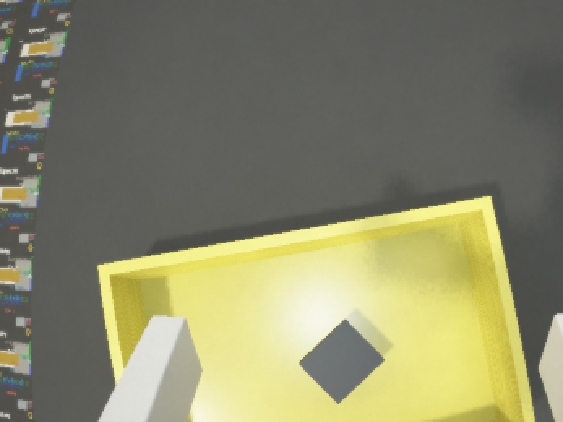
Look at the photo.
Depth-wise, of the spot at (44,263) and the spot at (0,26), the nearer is the spot at (44,263).
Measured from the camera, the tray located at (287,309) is 0.275 m away.
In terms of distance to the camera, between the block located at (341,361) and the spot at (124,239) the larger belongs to the spot at (124,239).
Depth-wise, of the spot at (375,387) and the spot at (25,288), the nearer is the spot at (375,387).
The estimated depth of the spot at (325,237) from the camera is 0.236 m.
